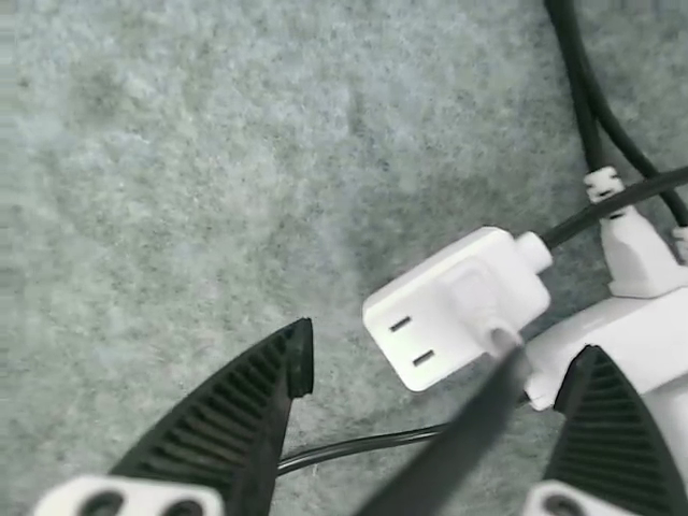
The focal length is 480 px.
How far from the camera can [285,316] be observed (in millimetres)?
160

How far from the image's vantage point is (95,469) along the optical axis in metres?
0.168

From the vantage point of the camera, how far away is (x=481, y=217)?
6.10 inches

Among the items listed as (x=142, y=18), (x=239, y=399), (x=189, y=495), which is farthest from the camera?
(x=142, y=18)

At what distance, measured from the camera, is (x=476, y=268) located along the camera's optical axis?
0.449 ft

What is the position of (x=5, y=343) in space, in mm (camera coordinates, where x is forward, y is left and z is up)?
(162, 116, -28)

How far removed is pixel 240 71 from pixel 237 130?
1.8 centimetres

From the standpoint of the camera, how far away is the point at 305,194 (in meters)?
0.155

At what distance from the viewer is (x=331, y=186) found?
0.154 m

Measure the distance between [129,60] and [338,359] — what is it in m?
0.115

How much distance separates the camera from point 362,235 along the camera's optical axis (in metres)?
0.156

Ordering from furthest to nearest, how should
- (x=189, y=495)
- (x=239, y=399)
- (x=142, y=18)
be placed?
(x=142, y=18) > (x=239, y=399) > (x=189, y=495)

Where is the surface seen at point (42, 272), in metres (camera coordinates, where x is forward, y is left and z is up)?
(0.159, 0.102, -0.005)

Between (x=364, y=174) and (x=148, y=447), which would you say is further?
(x=364, y=174)

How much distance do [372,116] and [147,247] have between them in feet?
0.274

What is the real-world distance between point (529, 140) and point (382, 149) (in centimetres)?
4.6

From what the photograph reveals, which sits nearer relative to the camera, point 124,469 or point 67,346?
point 124,469

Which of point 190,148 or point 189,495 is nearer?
point 189,495

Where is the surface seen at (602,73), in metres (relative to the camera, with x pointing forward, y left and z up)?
(0.149, -0.076, 0.057)

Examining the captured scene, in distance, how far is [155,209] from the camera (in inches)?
6.13

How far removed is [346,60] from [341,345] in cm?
9.1

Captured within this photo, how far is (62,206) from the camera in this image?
0.156 metres

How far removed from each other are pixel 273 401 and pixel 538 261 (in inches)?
3.46
